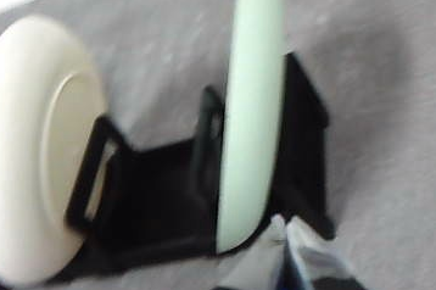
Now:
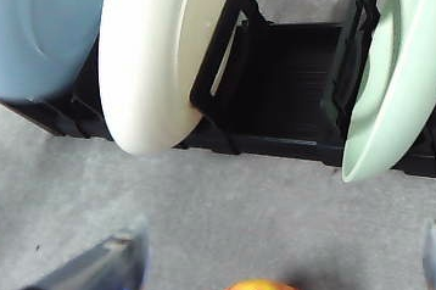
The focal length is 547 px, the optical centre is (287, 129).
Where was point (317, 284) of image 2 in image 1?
out of view
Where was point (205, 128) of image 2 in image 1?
[86, 255]
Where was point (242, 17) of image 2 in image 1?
[112, 152]
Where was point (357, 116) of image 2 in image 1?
[226, 206]
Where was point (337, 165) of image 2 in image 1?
[219, 258]
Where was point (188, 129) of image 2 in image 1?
[68, 256]
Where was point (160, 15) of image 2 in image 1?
[25, 137]
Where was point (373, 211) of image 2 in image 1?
hidden
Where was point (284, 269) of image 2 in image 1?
out of view
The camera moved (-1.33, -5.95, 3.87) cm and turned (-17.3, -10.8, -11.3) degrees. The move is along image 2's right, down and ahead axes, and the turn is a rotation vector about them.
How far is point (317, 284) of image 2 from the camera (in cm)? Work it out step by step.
Same point in image 1: out of view, so can't triangulate
Depth ≈ 35.7 cm
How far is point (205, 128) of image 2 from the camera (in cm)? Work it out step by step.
Same point in image 1: (86, 255)
Lens distortion: small
Corrected for the turn = (86, 255) rotated by (17.3, 10.8, 11.3) degrees = (195, 57)
Parallax in y = 57 − 128 = -71 px
Pixels from centre = 57 − 129 = -72 px
Depth = (focal length × move down − pixels from centre × move ahead) ÷ parallax = (547 × (-5.95) − (-72) × 3.87) ÷ (-71) = (-3254.65 − (-278.64)) ÷ (-71) = -2976.01 ÷ (-71) = 41.9 cm
